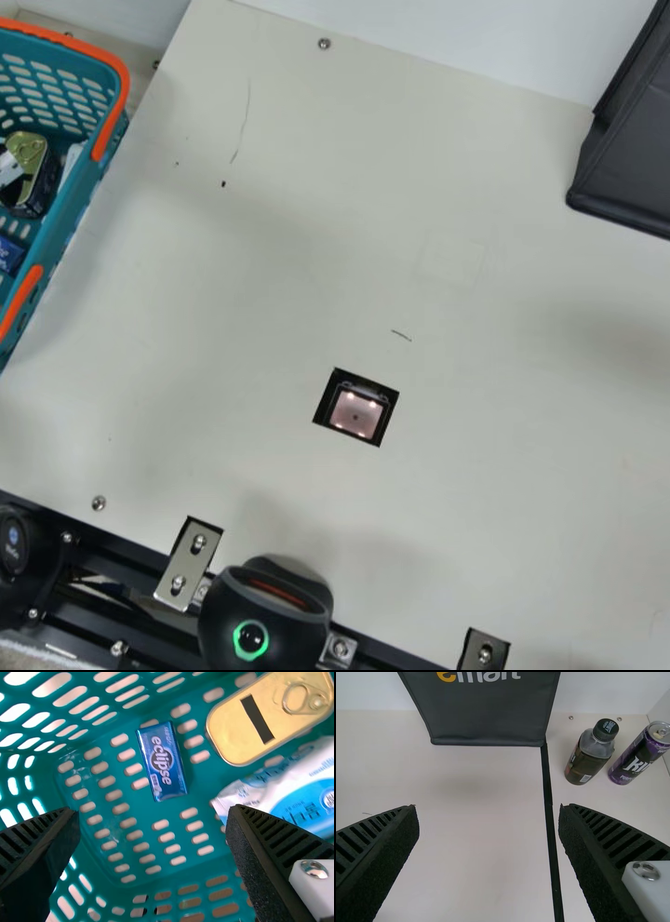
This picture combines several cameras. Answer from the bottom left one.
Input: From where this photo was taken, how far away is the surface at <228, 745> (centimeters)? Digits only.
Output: 17.5
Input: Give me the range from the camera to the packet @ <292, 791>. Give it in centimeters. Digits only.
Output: 18.0
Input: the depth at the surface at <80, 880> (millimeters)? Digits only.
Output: 237
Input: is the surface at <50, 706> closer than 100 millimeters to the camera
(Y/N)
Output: N
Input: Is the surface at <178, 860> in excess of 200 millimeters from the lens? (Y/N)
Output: Y
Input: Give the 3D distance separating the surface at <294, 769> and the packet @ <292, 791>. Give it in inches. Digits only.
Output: 0.9
